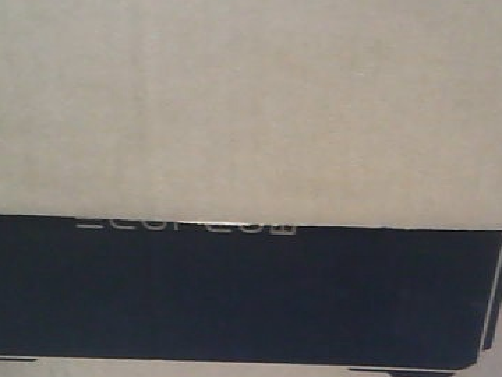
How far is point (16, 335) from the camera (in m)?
0.289
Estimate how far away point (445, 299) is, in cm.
27.8
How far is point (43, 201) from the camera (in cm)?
24.0
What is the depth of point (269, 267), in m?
0.273
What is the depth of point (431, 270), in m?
0.272
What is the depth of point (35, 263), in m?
0.271
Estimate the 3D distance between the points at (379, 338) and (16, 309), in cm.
15.1
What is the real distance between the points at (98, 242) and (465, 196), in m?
0.139
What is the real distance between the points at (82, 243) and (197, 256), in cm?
4.4
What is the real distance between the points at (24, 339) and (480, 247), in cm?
19.2
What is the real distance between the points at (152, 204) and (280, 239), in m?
0.052
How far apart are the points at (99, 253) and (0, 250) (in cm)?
3.8
